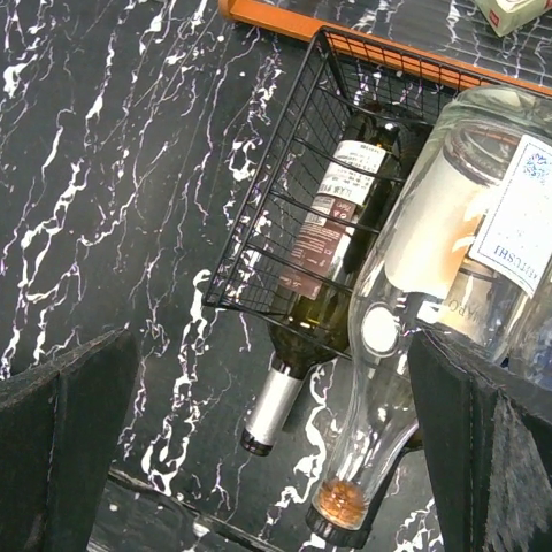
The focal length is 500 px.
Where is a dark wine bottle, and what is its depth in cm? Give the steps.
Position in the image: (385, 135)
Edge pixels: (259, 454), (392, 105)
Span in the image = sqrt((392 - 259)**2 + (454 - 105)**2) = 373 px
True span ~ 29.2 cm
Distance = focal length * true span / span in the image = 500 * 29.2 / 373 = 39.1 cm
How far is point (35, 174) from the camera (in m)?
0.549
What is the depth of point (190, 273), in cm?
49.0
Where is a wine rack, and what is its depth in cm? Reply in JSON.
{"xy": [358, 71], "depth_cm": 46.8}
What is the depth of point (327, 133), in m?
0.469
